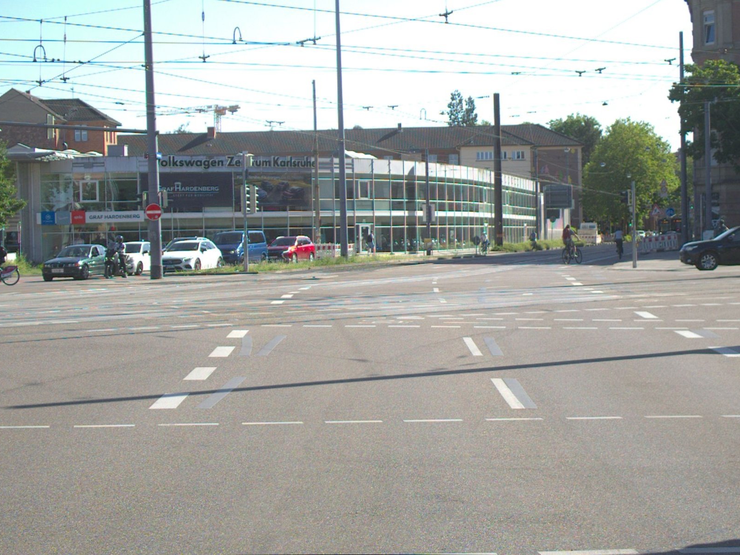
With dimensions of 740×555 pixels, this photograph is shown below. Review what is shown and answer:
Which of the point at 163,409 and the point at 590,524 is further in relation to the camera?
the point at 163,409

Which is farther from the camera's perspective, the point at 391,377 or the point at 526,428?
the point at 391,377

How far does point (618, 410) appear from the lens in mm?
14657

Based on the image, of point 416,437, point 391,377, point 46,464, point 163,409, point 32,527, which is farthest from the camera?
point 391,377

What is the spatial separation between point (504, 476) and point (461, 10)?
21.4 meters

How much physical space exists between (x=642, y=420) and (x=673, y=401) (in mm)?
1866

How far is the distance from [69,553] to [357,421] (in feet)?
19.7

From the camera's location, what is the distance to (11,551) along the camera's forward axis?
7807mm

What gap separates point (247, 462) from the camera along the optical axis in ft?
36.5

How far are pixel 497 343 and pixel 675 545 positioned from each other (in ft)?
47.1

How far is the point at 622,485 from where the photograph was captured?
10056 mm

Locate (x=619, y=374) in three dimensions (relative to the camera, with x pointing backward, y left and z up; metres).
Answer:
(-18.18, -2.87, -1.11)

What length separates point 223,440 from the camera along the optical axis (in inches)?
486

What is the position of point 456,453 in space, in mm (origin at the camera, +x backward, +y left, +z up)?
(-11531, -630, -1276)

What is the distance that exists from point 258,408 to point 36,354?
6.89 meters

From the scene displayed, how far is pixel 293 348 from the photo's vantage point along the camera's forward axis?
850 inches

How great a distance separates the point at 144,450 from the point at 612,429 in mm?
3875

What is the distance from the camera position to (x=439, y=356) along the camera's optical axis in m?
20.4

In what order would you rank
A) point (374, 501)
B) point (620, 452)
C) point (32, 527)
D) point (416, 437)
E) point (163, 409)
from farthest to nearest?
point (163, 409) > point (416, 437) > point (620, 452) > point (374, 501) > point (32, 527)

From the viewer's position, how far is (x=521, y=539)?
326 inches

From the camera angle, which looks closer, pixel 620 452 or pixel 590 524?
pixel 590 524

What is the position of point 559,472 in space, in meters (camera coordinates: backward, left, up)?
(-10.64, -1.27, -1.30)

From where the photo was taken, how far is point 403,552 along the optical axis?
7.91 m
